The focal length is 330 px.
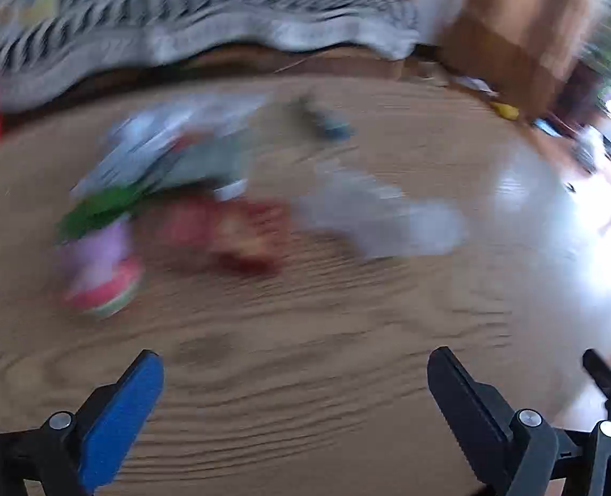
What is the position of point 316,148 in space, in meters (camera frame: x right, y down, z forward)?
(0.013, -0.106, 0.335)

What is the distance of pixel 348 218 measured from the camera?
28.0 cm

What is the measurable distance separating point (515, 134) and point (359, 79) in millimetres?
292

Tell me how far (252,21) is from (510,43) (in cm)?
169.7

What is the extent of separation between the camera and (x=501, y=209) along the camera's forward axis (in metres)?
0.326

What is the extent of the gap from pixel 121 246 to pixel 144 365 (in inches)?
5.63

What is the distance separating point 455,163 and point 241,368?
33.3 cm

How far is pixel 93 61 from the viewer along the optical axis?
637 mm

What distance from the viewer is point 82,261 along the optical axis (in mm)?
186

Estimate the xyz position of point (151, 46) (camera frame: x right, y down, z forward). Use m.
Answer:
(-0.400, -0.543, 0.677)

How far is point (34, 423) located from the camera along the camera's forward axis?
138 mm

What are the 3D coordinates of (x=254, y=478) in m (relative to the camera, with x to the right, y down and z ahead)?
(-0.029, 0.133, 0.153)

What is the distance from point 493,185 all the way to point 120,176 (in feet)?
1.329

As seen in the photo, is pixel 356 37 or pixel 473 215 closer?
pixel 473 215

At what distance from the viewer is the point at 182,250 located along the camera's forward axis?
21.1cm

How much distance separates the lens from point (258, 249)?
220 mm

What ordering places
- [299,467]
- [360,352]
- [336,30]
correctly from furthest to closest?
[336,30] > [360,352] > [299,467]

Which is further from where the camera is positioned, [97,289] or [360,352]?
[360,352]

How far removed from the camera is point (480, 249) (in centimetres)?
28.3

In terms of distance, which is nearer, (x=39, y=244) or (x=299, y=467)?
(x=299, y=467)

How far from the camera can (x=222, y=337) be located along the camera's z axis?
203 mm

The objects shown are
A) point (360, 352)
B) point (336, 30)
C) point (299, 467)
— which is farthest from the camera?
point (336, 30)

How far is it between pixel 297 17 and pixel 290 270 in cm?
87.9
